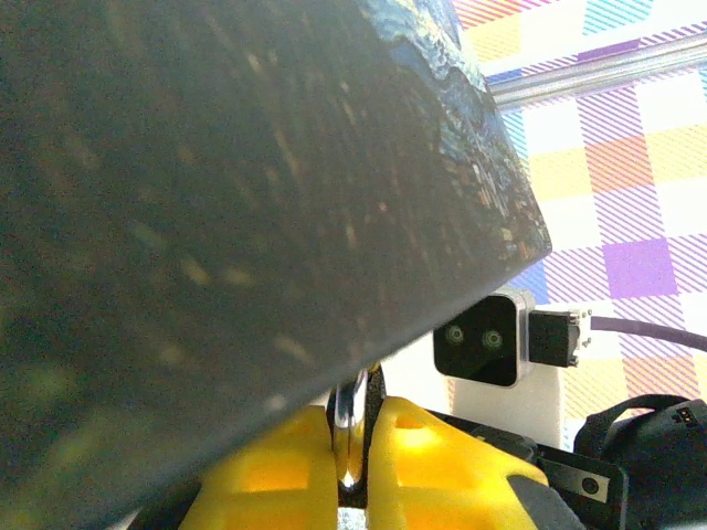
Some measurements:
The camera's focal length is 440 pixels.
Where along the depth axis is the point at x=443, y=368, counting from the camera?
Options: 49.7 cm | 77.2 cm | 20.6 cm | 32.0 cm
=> 20.6 cm
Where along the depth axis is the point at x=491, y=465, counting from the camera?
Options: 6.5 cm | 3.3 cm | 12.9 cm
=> 6.5 cm
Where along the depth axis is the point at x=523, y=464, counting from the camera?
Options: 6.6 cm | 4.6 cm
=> 6.6 cm
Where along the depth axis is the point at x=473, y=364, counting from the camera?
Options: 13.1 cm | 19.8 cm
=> 19.8 cm
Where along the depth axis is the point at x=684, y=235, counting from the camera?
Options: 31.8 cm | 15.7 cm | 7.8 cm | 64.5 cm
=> 64.5 cm
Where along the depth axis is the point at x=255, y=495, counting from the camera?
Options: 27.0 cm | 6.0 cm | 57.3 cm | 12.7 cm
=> 6.0 cm
